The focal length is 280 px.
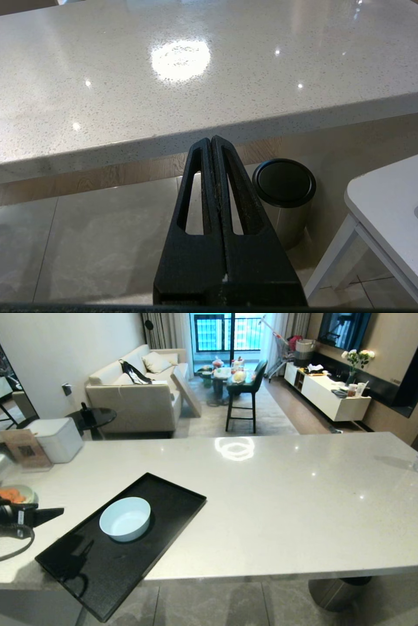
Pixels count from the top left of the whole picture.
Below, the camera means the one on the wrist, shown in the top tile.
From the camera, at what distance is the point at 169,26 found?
0.569m

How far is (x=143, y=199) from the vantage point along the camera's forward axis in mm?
1250

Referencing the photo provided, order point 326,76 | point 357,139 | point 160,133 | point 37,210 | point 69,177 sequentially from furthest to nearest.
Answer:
point 69,177 → point 37,210 → point 357,139 → point 326,76 → point 160,133

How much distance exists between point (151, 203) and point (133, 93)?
880mm

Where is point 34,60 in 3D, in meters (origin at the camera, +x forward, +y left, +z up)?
(0.527, 0.343, 0.190)

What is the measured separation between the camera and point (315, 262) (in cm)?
102.2

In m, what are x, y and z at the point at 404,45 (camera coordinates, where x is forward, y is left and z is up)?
(0.447, -0.296, 0.170)

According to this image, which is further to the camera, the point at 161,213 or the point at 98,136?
the point at 161,213

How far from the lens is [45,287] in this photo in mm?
1018

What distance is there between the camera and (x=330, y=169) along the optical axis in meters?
0.862

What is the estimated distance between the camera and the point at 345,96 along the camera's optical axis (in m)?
0.374

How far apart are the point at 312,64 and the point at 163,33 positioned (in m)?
0.293

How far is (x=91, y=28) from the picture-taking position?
60.5 cm

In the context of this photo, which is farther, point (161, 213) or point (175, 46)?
point (161, 213)

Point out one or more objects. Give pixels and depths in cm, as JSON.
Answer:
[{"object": "black-lidded steel cylinder", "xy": [284, 182], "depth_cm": 92.3}]

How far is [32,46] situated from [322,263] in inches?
29.45

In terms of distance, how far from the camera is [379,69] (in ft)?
1.344

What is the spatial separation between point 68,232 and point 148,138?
1031mm
